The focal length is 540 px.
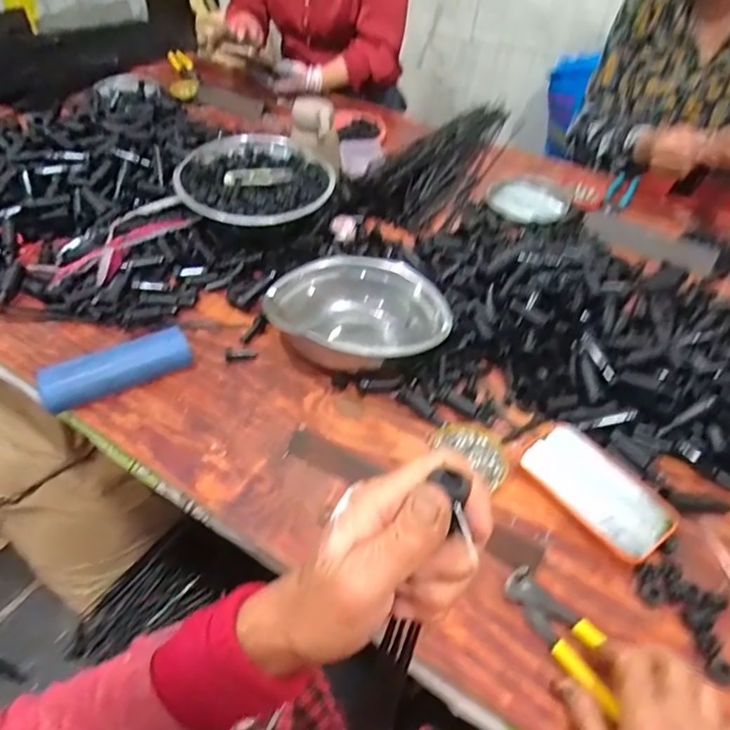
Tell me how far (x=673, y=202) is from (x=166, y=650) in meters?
1.07

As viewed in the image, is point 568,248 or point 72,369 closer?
point 72,369

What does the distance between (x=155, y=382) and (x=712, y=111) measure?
1.19m

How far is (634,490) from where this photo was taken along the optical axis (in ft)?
1.75

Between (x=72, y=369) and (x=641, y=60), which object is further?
(x=641, y=60)

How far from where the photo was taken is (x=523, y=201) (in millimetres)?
935

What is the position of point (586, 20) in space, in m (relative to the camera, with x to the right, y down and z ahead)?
(0.661, -1.030, 1.618)

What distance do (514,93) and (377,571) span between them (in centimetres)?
193.1

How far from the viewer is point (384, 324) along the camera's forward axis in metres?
0.67

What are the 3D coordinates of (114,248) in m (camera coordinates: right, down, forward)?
(-0.346, -0.161, 0.747)

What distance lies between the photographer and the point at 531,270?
72.3cm

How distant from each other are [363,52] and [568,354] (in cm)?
99.6

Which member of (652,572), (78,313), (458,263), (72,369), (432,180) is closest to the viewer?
(652,572)

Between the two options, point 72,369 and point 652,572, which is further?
point 72,369

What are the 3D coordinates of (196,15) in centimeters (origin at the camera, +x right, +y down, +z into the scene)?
(-68.2, -141.6, 219.8)

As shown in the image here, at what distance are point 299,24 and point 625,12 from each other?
760 mm

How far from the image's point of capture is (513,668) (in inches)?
17.15

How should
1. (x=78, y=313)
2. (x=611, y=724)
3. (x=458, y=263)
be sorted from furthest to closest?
(x=458, y=263) > (x=78, y=313) > (x=611, y=724)

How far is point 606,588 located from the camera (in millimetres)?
490

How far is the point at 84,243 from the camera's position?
2.509ft

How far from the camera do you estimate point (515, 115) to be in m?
1.83

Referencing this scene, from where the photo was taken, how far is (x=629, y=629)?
1.544 ft

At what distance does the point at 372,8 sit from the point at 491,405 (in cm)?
110.9
